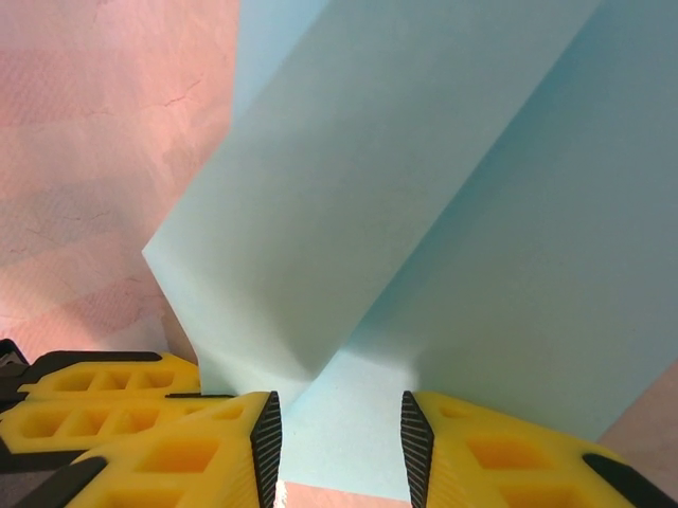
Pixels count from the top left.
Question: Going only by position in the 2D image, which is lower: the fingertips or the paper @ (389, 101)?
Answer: The fingertips.

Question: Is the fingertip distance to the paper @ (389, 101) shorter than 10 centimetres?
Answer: Yes.

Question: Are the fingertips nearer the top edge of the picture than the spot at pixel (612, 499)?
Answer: Yes.

